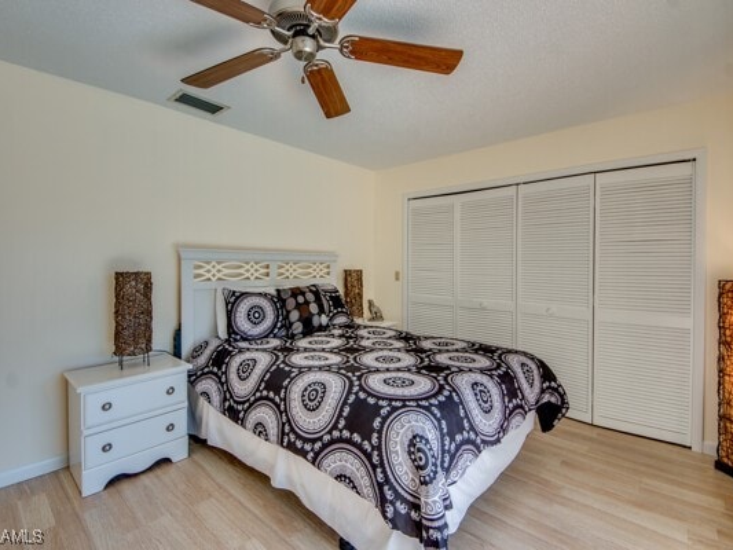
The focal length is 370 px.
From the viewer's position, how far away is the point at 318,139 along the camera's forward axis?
331cm

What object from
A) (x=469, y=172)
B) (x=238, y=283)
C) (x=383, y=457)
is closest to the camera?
(x=383, y=457)

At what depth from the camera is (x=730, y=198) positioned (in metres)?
2.42

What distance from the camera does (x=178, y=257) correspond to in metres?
2.78

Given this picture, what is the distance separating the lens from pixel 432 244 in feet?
12.9

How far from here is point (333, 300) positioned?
10.8 ft

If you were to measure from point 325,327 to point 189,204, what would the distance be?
4.69 feet

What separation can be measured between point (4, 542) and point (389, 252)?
3572 mm

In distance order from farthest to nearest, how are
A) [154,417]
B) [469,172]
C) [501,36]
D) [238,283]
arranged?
[469,172] > [238,283] > [154,417] > [501,36]

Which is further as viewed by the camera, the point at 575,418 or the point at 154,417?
the point at 575,418

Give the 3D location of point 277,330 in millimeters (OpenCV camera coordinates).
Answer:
(-681, 425, 2837)

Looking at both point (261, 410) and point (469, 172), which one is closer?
point (261, 410)

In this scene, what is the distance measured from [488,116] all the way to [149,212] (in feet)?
8.40

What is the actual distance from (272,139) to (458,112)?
162 cm

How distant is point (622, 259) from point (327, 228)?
2601 mm

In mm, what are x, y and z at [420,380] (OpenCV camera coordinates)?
(264, 519, 1837)

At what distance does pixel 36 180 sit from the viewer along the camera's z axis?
2198 mm

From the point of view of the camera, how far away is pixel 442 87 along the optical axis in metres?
2.33

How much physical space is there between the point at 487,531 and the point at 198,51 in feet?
9.31

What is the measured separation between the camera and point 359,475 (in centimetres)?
153

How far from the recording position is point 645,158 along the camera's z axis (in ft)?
8.82

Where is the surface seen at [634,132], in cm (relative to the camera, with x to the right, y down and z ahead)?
(197, -104, 274)

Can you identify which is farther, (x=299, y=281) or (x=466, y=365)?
(x=299, y=281)
